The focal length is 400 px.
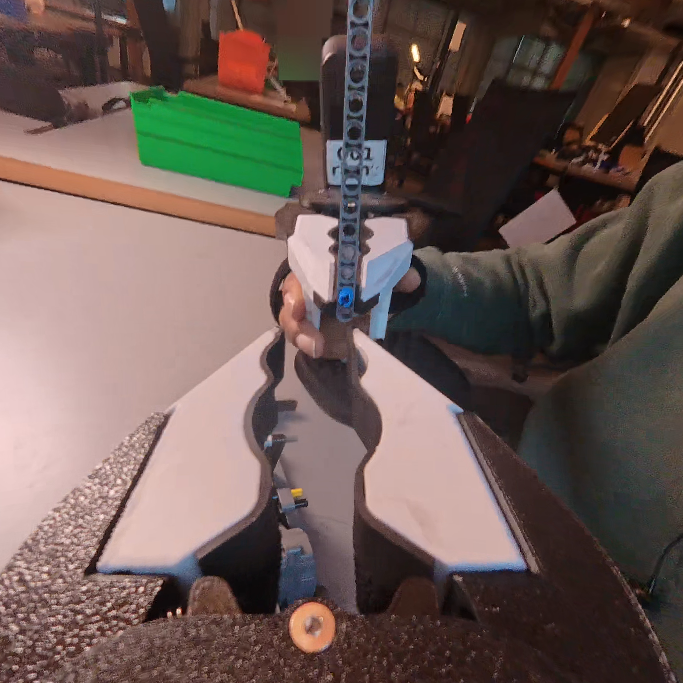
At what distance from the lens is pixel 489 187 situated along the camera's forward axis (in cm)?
119.4

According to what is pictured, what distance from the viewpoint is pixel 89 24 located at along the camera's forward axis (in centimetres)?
352.3

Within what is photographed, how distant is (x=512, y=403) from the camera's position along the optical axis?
1.813 ft

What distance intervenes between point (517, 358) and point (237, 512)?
0.404 m

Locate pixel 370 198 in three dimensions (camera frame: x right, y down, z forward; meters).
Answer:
(0.018, -0.093, 0.275)

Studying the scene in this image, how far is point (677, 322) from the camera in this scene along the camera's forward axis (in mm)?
256

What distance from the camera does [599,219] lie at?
1.278 feet

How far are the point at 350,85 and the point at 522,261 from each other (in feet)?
1.052

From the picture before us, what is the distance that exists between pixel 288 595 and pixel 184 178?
0.705m

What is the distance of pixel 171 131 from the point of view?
685mm

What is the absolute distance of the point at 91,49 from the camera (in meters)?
3.690

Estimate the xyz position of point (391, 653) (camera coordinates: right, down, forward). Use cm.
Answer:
(0.6, 3.9, 4.6)

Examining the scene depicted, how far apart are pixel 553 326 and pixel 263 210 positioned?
0.477m

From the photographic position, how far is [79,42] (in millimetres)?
3561

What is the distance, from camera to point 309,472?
29.6 cm

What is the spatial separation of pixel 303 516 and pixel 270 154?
0.646m

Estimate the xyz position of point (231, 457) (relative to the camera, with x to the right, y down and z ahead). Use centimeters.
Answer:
(-2.3, 2.5, 8.0)

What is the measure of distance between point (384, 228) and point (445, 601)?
0.642ft
